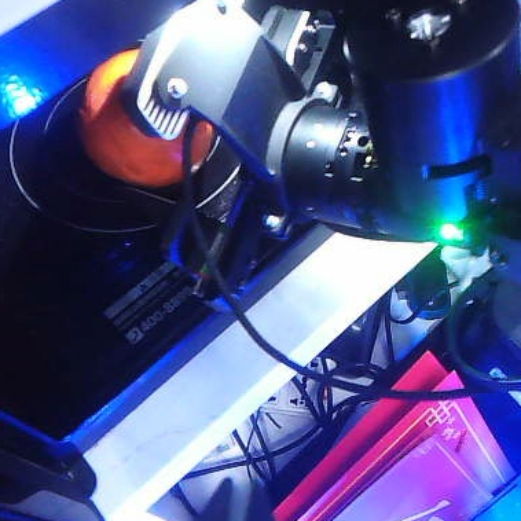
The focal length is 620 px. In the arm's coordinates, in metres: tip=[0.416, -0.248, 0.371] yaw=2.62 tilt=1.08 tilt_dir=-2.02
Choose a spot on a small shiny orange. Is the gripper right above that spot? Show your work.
Small shiny orange: at (142, 160)
Spot straight below the gripper: below the picture
Offset right in the picture ≈ -0.098 m
Offset up in the picture ≈ 0.196 m
Picture right, in the arm's axes = (cos(yaw), sin(yaw)) = (cos(2.62), sin(2.62)) = (-0.867, 0.498)
Picture up, in the arm's axes = (-sin(yaw), cos(yaw)) = (-0.498, -0.867)
Move = offset right × picture right + offset up × picture up = -0.098 × (-0.867, 0.498) + 0.196 × (-0.498, -0.867) = (-0.013, -0.219) m
Goal = tip + move = (0.416, -0.248) + (-0.013, -0.219) = (0.403, -0.467) m
Length of the move = √((-0.013)² + (-0.219)²) = 0.219 m
Lined up (within 0.02 m)? 0.219 ≥ 0.02, so no
